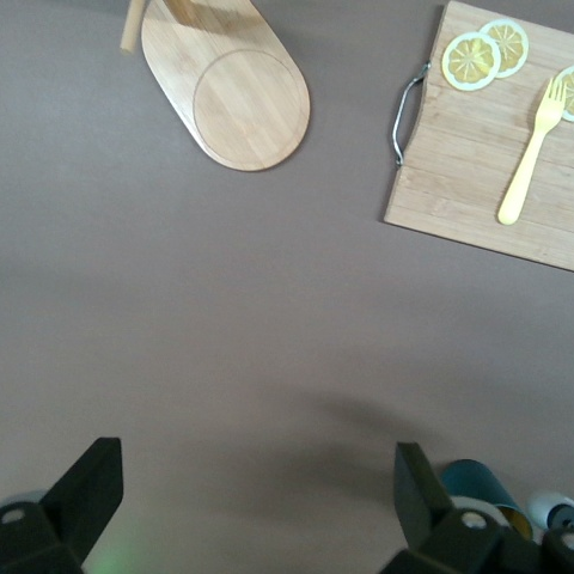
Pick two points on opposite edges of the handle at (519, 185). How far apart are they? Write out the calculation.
True size ≈ 10.4 cm
Opposite edges: (505, 223), (541, 132)
Size in pixels = √((541 - 505)² + (223 - 132)²) = 98 px
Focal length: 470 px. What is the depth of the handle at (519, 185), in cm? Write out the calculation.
Depth = focal length · true size / size in pixels = 470 · 10.4 / 98 = 49.9 cm
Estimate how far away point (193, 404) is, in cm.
58.8
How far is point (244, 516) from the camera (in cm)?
61.6
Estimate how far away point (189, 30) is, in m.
0.498
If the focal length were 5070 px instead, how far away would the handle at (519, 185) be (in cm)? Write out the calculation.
Depth = focal length · true size / size in pixels = 5070 · 10.4 / 98 = 538.0 cm
